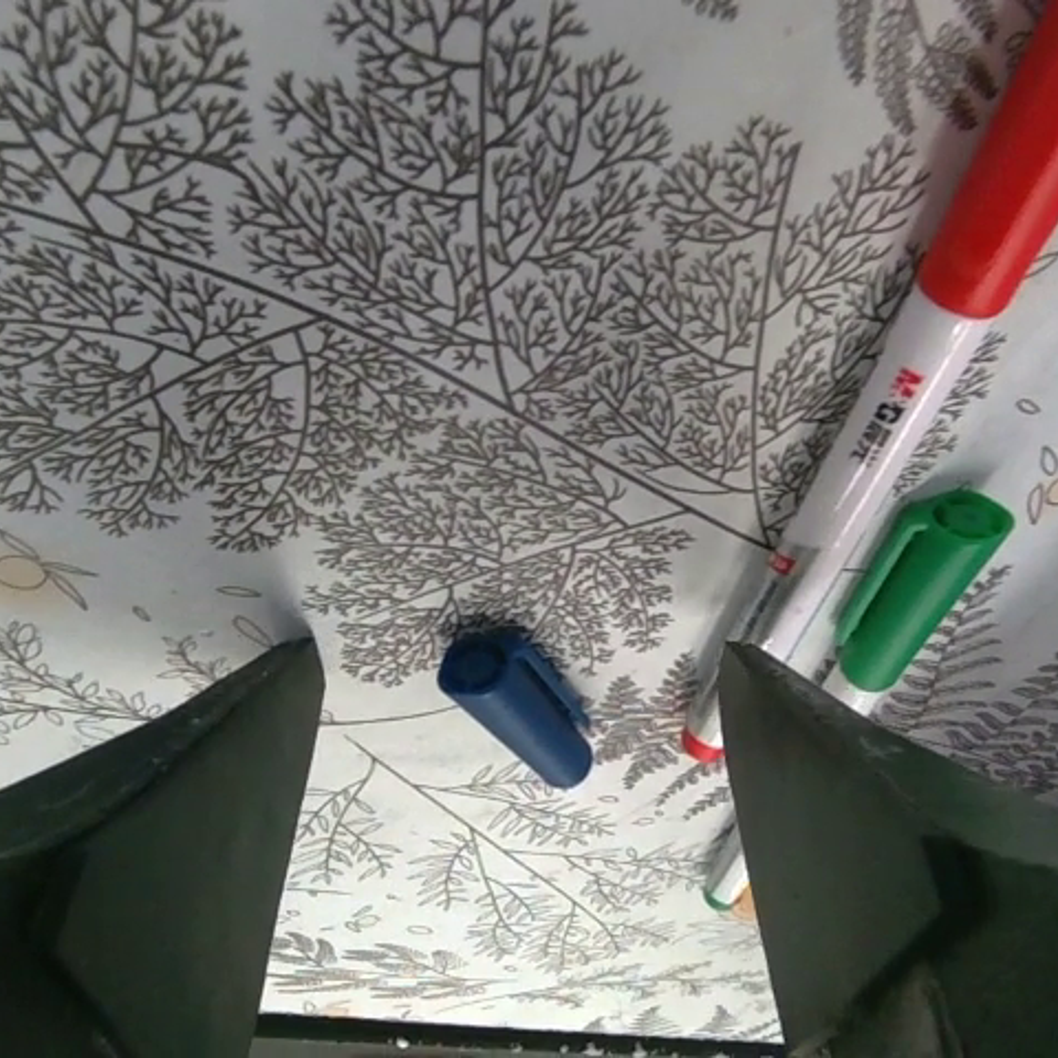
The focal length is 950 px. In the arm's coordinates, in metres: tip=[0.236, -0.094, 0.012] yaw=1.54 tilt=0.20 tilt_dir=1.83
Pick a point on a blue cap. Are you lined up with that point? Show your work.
Blue cap: pixel (499, 677)
Going straight down, the gripper lands at: (513, 658)
Gap right in the image ~ -0.002 m
Gap up in the image ~ -0.002 m
Image right, in the arm's axes = (cos(yaw), sin(yaw)) = (cos(1.54), sin(1.54)) = (0.031, 1.000)
Image up, in the arm's axes = (-sin(yaw), cos(yaw)) = (-1.000, 0.031)
Move = gap right * image right + gap up * image up = -0.002 * (0.031, 1.000) + (-0.002) * (-1.000, 0.031) = (0.002, -0.002) m
New position = tip + move = (0.236, -0.094) + (0.002, -0.002) = (0.238, -0.096) m
Length of the move = sqrt(0.002**2 + (-0.002)**2) = 0.003 m
Lined up (within 0.02 m)? 0.003 < 0.02, so yes
